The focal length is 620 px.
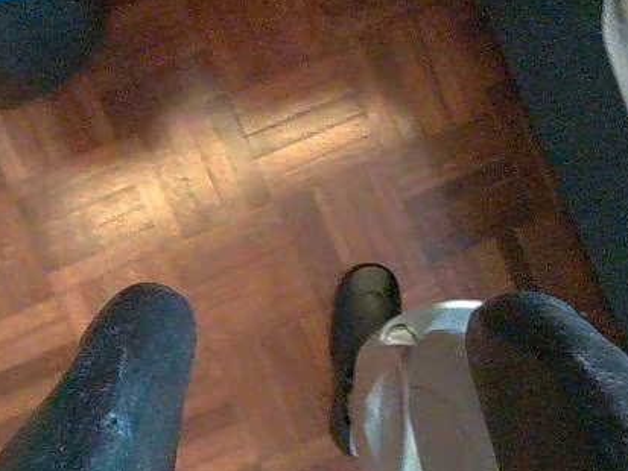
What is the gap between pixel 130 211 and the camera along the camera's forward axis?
63.3 cm

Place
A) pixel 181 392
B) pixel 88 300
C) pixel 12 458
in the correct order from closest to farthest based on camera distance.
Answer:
pixel 12 458 → pixel 181 392 → pixel 88 300

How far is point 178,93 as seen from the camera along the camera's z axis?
64.1cm

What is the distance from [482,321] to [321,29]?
595mm

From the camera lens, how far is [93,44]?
1.975 feet

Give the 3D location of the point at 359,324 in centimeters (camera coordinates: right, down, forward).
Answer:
(4.4, 9.0, 60.7)

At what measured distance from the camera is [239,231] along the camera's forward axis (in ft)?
2.099

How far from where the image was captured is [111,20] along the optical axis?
63.7 cm

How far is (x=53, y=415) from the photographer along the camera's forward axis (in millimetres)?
62

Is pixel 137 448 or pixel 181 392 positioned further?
pixel 181 392

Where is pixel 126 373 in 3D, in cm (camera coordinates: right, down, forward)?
(-2.2, 1.6, 7.0)

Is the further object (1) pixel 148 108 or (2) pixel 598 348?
(1) pixel 148 108

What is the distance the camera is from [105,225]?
63.1 centimetres

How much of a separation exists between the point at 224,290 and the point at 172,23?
282 millimetres

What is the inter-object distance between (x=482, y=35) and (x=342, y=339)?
0.346 metres

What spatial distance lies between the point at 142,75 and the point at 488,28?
1.184ft

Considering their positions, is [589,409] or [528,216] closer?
[589,409]

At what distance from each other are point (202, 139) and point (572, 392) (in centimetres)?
59.7

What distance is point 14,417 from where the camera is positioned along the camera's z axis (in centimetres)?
61.7

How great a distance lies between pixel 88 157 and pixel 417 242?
0.354 m

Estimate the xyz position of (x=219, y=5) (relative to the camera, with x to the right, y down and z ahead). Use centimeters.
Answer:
(-9.8, -23.6, 64.7)

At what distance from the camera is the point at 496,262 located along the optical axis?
0.652 metres

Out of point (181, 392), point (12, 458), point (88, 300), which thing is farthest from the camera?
point (88, 300)
